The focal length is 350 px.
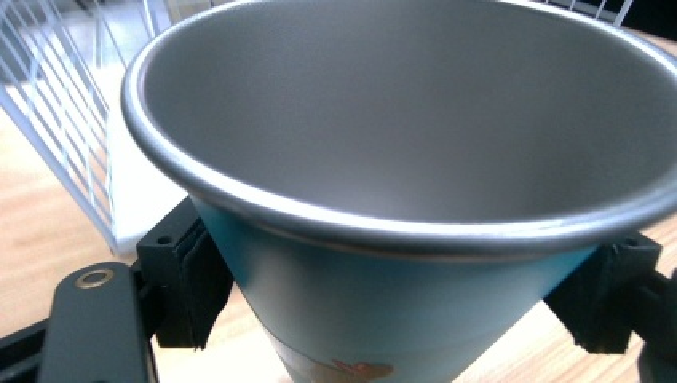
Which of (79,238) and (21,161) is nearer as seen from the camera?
(79,238)

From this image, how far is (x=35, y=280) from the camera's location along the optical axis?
18.8 centimetres

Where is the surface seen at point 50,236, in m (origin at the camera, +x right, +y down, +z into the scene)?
(-0.175, 0.027, 0.209)

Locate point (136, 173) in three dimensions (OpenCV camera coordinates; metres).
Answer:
(-0.135, -0.012, 0.230)

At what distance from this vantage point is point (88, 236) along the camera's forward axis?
0.21 meters

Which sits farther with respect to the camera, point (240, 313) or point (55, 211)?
point (55, 211)

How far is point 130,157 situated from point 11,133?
136mm

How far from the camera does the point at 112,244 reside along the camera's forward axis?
189 mm

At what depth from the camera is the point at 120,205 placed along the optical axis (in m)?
0.21

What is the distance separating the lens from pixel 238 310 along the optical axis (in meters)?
0.17

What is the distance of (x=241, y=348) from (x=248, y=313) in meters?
0.02

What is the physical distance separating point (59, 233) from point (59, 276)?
35mm

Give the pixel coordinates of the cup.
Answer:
(399, 160)

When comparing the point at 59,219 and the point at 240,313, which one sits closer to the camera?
the point at 240,313

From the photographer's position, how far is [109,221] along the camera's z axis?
19.5 cm

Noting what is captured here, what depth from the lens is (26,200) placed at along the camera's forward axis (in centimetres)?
23.1

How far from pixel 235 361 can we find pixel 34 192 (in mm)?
196

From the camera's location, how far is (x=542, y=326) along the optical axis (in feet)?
0.54
